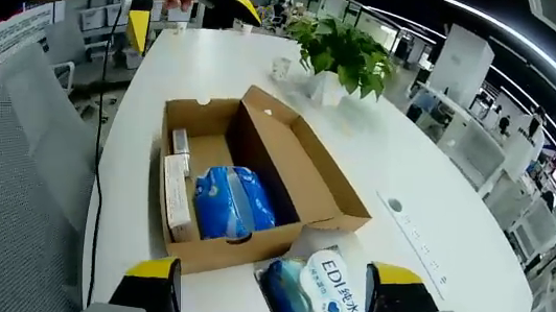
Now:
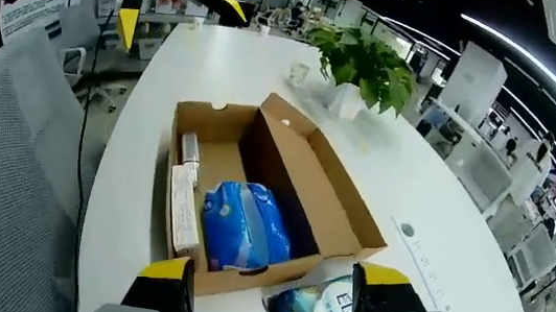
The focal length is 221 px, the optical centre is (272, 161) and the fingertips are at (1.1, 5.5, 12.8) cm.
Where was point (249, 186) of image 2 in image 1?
[235, 169]
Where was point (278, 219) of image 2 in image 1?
[262, 196]
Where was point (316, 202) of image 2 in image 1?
[298, 180]
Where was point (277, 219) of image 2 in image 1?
[261, 196]
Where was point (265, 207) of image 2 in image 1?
[250, 186]
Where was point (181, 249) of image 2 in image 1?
[175, 226]
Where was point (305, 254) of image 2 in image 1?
[287, 222]
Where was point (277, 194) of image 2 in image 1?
[261, 175]
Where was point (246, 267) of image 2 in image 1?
[233, 237]
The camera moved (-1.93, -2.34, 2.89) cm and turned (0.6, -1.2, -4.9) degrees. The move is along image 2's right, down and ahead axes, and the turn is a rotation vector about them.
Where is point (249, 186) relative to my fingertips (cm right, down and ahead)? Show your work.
In image 1: (235, 169)
Lens distortion: small
Without the rotation = (235, 169) rotated by (-0.6, 1.2, 4.9) degrees = (239, 168)
Disparity in y = 168 - 186 = -18 px
Pixels from centre = 168 - 161 = 7 px
Depth = (focal length × move down - pixels from centre × move ahead) / disparity = (221 × (-2.34) - 7 × 2.89) / (-18) = (-517.14 - 20.23) / (-18) = -537.37 / (-18) = 29.9 cm
Right of the camera = (x - centre x) × depth / focal length = (249 - 272) × 29.9 / 221 = -3.1 cm
Down from the camera = (y - centre y) × depth / focal length = (186 - 161) × 29.9 / 221 = 3.4 cm
From the fingertips = (right, down, depth) - fingertips = (-3.1, 3.4, 29.9) - (1.1, 5.5, 12.8) = (-4.2, -2.1, 17.1) cm
Is that point where the fingertips would close? no
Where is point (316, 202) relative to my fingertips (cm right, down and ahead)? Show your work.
In image 1: (298, 180)
Lens distortion: too large to triangulate
Depth ≈ 30.1 cm
Right of the camera ≈ 6.0 cm
Down from the camera ≈ 5.8 cm
From the fingertips = (right, down, depth) - fingertips = (6.0, 5.8, 30.1) - (1.1, 5.5, 12.8) = (4.9, 0.3, 17.3) cm
Is that point where the fingertips would close? no
